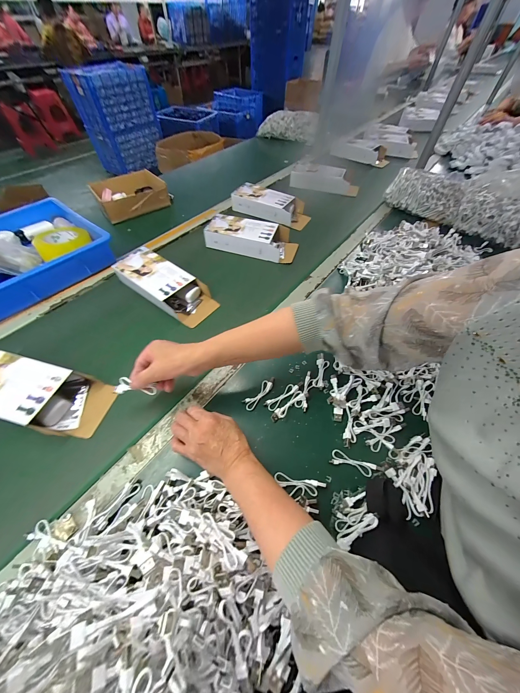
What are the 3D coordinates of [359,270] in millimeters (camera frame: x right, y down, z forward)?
(248, -191, 592)

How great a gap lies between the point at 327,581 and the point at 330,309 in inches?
10.53

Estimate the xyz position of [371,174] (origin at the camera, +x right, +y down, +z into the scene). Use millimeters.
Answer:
(460, -710, 980)

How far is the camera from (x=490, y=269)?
19.7cm

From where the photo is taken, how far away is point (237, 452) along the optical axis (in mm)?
341

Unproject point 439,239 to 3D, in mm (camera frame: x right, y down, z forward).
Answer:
(438, -262, 578)

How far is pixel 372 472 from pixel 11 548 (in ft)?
1.649

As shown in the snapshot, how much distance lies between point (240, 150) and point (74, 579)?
146.6cm

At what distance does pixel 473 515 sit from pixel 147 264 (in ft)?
2.214

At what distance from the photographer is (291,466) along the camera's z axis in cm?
36.8

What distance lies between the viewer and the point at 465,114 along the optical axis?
1.647m

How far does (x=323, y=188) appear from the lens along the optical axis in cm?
83.7

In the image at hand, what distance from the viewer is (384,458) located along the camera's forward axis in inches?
14.72

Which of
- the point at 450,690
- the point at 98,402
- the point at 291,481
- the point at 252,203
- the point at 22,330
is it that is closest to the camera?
the point at 450,690

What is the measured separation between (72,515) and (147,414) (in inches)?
6.27

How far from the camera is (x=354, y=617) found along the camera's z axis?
16.3 centimetres

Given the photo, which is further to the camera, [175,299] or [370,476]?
[175,299]

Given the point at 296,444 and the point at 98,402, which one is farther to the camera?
the point at 98,402

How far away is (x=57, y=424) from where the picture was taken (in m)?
0.397

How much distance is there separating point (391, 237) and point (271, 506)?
666mm

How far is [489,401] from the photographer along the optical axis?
8.69 inches

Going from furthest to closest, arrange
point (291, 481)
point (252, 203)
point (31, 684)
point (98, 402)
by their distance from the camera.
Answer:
point (252, 203), point (98, 402), point (291, 481), point (31, 684)

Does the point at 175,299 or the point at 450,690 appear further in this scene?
the point at 175,299
